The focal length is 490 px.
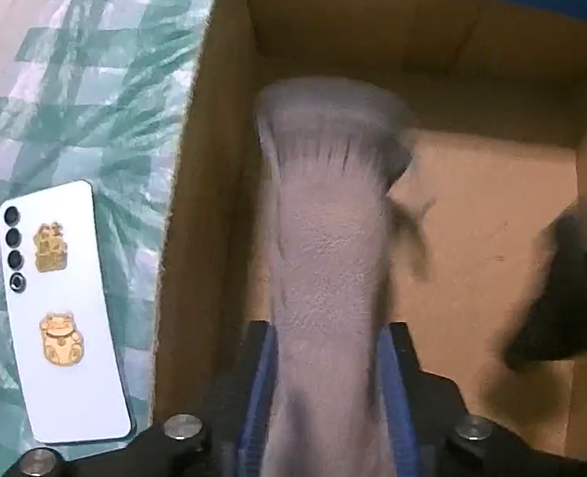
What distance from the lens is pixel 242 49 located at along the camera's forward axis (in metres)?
0.25

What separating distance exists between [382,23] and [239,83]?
86 millimetres

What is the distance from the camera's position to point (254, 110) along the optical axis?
0.30 metres

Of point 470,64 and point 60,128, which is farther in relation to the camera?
point 60,128

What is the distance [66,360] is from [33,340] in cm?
2.7

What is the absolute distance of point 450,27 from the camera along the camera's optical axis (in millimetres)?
239

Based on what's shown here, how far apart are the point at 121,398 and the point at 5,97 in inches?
9.04

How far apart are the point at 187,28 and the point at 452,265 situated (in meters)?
0.24

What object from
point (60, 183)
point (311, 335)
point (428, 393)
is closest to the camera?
point (428, 393)

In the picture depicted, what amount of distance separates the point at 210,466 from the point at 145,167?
24.3cm

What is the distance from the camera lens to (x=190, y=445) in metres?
0.08

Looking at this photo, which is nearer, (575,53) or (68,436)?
(575,53)

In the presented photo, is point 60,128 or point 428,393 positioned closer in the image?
point 428,393

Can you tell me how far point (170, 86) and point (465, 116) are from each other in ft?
0.64

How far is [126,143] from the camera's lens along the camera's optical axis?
0.971 ft

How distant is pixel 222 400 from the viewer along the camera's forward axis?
96mm

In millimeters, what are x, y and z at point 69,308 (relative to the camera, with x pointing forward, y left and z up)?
(274, 138, -45)

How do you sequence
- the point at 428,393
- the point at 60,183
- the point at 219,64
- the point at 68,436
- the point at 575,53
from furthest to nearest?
the point at 60,183, the point at 68,436, the point at 575,53, the point at 219,64, the point at 428,393

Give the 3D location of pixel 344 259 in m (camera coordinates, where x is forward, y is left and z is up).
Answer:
(0.195, -0.020, -0.008)

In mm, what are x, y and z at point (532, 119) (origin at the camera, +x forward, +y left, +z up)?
(285, -158, 78)

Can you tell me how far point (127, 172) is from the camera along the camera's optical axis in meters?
0.29

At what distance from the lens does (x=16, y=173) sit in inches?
11.52

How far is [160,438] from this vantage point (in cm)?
8.2
